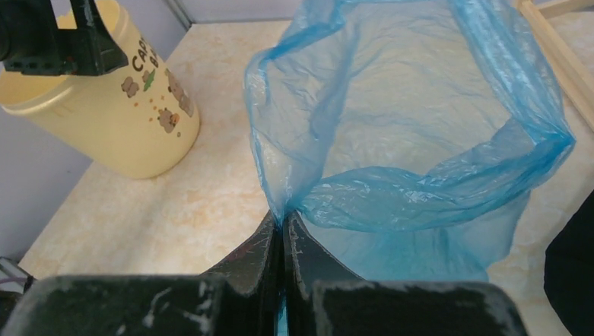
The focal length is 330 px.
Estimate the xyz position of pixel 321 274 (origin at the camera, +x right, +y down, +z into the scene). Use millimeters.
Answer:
(6, 25, 77)

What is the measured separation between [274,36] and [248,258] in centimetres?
73.0

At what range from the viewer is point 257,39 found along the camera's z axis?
0.757 m

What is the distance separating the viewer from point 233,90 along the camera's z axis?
692 mm

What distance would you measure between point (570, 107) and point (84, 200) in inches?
33.46

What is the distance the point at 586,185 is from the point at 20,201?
961mm

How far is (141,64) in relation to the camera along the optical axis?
501mm

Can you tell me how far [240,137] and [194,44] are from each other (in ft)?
1.259

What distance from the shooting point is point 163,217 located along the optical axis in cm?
57.3

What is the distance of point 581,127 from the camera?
0.420 metres

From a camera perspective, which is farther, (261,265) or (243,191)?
(243,191)

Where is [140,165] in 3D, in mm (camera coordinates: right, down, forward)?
(-282, -5, 585)

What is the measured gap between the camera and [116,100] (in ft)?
1.569

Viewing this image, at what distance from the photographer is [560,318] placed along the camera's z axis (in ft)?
1.061

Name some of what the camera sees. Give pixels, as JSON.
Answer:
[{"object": "trash bag", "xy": [395, 119]}]

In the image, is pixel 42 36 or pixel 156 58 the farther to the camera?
pixel 156 58

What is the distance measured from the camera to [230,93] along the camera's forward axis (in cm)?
68.7

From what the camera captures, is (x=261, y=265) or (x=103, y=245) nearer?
(x=261, y=265)
